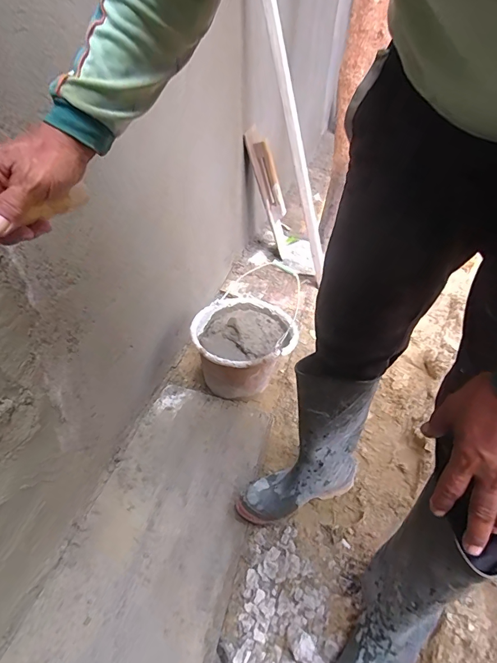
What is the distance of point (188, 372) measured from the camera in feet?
3.91

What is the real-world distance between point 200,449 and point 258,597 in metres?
0.35

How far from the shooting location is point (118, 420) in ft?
3.07

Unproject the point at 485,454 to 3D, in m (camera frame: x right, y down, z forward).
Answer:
(0.218, 0.113, 0.355)

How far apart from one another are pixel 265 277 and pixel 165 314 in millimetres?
673

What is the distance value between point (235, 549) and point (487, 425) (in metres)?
0.63

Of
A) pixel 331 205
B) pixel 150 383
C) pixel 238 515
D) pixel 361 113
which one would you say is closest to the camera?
pixel 361 113

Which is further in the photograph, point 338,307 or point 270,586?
point 270,586

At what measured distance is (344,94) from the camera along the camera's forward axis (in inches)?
58.93

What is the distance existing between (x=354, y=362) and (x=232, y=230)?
3.511 feet

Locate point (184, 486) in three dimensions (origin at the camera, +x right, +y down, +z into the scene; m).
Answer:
(-0.148, 0.359, 0.896)

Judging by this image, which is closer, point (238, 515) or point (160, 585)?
point (160, 585)

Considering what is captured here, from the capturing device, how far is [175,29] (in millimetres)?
387

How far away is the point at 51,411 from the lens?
660mm

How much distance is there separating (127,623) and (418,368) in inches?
37.11

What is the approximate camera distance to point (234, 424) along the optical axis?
1062 mm

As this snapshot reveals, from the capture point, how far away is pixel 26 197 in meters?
0.35

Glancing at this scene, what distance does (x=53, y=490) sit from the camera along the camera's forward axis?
0.71m

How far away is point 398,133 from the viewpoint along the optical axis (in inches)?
19.85

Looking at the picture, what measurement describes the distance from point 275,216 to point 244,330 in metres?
0.80

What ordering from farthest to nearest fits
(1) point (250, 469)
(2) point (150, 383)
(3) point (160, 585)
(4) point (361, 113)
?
(2) point (150, 383)
(1) point (250, 469)
(3) point (160, 585)
(4) point (361, 113)

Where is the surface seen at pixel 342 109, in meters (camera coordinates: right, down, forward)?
(0.371, -0.878, 1.524)

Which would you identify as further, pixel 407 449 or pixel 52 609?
pixel 407 449
